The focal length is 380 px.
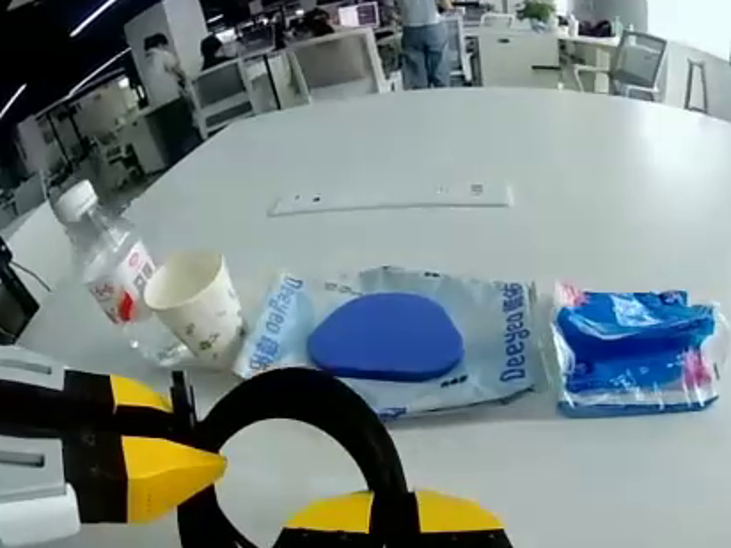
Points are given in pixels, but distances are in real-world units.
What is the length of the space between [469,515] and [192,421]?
114mm

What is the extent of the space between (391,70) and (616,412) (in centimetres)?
225.0

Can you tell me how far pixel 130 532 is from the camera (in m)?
0.179

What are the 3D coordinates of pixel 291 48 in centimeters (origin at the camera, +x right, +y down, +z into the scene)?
(-38.9, -118.1, 166.9)

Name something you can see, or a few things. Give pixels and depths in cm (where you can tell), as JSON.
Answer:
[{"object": "bottle", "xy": [114, 274], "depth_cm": 23.5}, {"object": "white desk", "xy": [721, 513]}]

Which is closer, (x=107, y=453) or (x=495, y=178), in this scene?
(x=107, y=453)

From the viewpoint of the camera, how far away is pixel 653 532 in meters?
0.121

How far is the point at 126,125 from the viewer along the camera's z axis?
11.136 ft

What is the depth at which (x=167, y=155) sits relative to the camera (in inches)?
132.53

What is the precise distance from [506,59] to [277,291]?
2.955 m

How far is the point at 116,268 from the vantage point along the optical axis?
0.772 feet

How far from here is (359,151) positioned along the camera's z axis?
22.77 inches

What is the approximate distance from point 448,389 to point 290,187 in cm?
40.0

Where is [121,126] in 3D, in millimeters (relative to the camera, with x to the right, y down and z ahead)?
(-2830, -1806, 3450)

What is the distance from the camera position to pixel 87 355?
1.123 feet

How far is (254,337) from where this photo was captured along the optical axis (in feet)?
0.889

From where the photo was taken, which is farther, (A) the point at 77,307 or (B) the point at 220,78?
(B) the point at 220,78

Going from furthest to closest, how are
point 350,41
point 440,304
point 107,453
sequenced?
point 350,41
point 440,304
point 107,453
